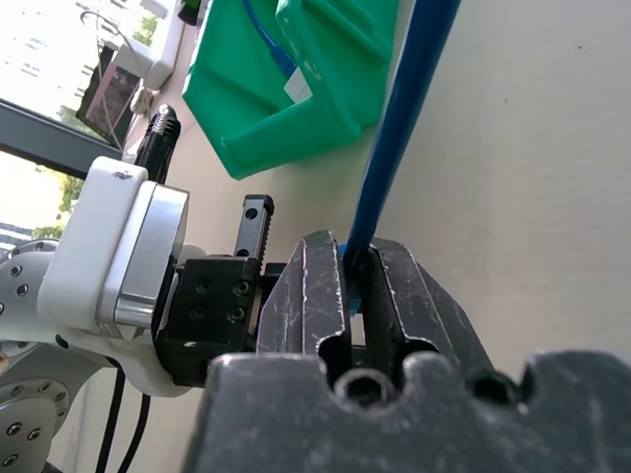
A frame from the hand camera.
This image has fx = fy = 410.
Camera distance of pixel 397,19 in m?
0.243
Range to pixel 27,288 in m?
0.167
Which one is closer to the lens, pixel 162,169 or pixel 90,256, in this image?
pixel 90,256
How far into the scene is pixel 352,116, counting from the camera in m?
0.202
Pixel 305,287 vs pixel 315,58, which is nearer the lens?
pixel 305,287
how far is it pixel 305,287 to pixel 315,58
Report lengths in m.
0.145
